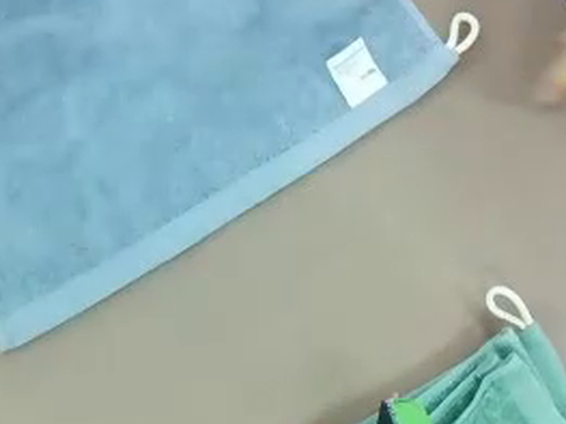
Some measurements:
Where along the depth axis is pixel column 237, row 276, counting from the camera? 45.6 cm
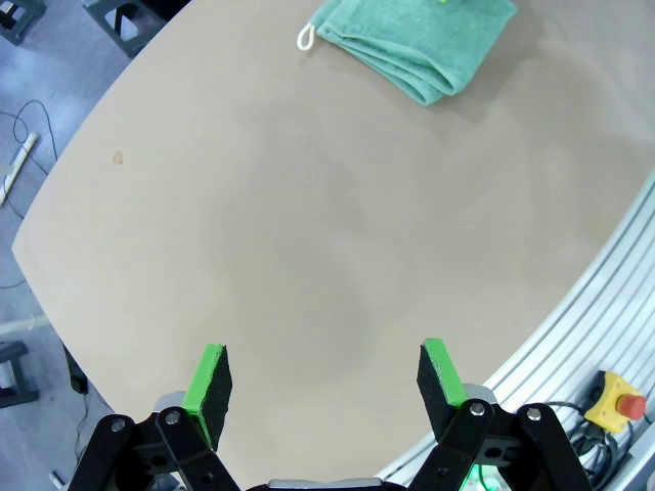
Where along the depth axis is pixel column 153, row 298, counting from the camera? 40.5 cm
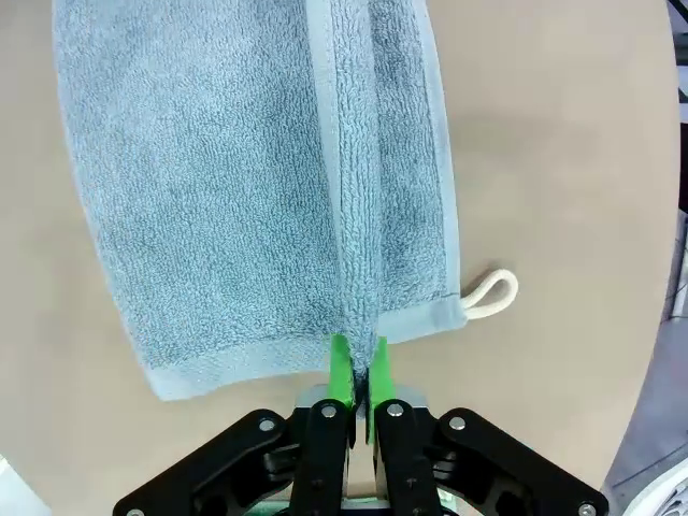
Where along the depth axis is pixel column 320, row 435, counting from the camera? 9.6 cm
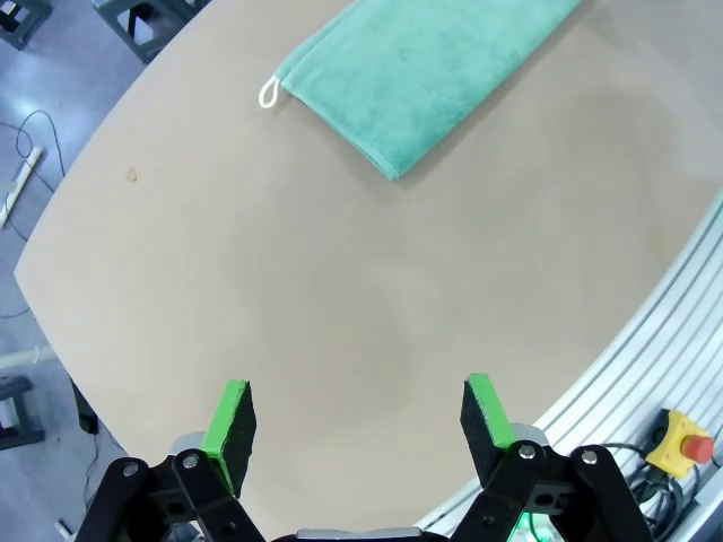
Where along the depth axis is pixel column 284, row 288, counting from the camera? 38.9 cm
